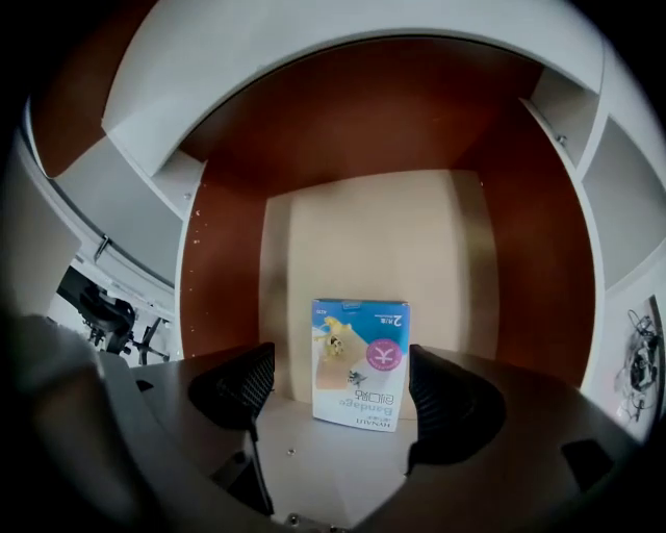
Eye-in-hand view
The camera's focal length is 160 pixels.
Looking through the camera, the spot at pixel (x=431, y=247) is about 15.2 centimetres away.
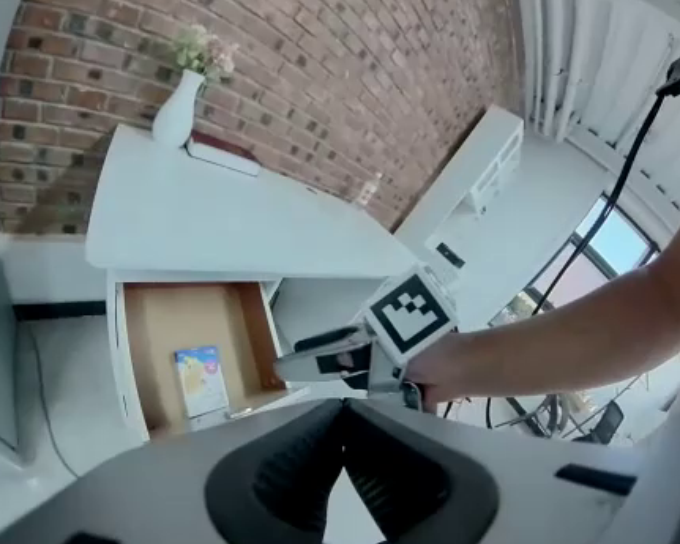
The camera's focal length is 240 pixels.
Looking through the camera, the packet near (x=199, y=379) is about 42.1 centimetres away.
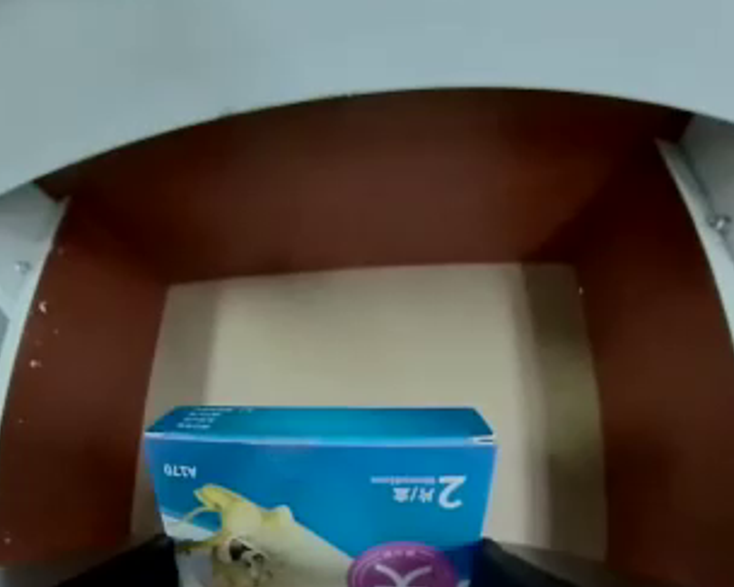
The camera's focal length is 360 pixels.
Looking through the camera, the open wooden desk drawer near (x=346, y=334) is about 22.5 centimetres away.
